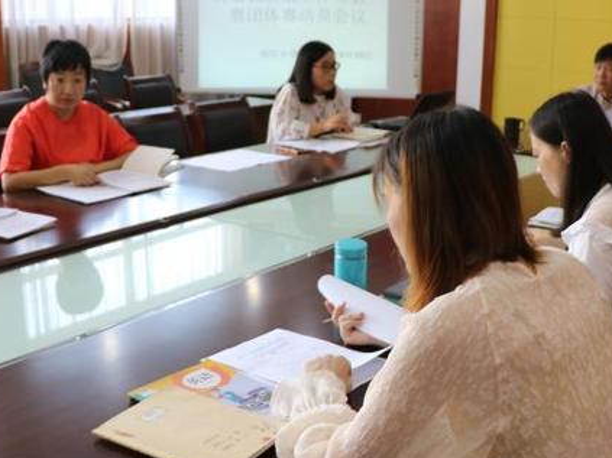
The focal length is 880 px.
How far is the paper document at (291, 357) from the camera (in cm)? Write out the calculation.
Edge pixels: (209, 358), (379, 352)
Actual size ≈ 29.9 cm
Size in the image = √((379 - 209)² + (358 - 352)²) = 170 px
Distance = focal length · actual size / size in the image = 880 · 29.9 / 170 = 154.8 cm
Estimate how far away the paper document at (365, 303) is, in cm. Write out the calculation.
Edge pixels: (316, 285), (402, 325)
Actual size ≈ 18.4 cm
Size in the image = √((402 - 316)² + (325 - 285)²) = 95 px
Distance = focal length · actual size / size in the image = 880 · 18.4 / 95 = 170.4 cm
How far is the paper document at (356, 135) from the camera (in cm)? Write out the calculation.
Edge pixels: (314, 138), (387, 138)
Actual size ≈ 31.1 cm
Size in the image = 387 - 314 = 73 px
Distance = focal length · actual size / size in the image = 880 · 31.1 / 73 = 374.9 cm
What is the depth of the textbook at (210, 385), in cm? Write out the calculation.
Edge pixels: (131, 390), (270, 400)
Actual size ≈ 22.2 cm
Size in the image = √((270 - 131)² + (400 - 390)²) = 139 px
Distance = focal length · actual size / size in the image = 880 · 22.2 / 139 = 140.5 cm
